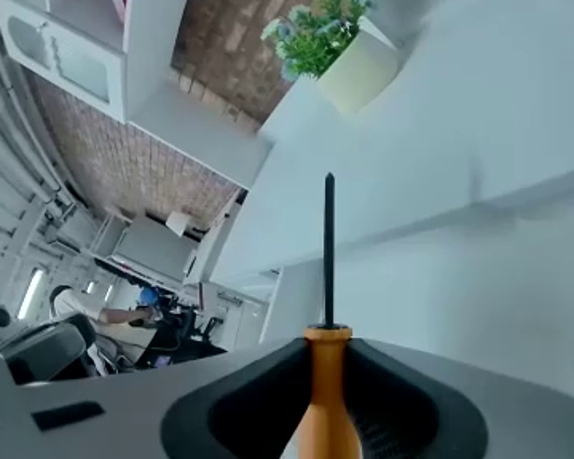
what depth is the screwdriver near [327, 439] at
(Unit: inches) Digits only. 3.8
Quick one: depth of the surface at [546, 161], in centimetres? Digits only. 8.3
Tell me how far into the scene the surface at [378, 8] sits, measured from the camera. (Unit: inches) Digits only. 11.5
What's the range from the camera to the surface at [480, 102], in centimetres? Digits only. 13.7
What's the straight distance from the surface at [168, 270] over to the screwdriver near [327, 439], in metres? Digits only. 2.862
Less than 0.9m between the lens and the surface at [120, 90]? Yes.
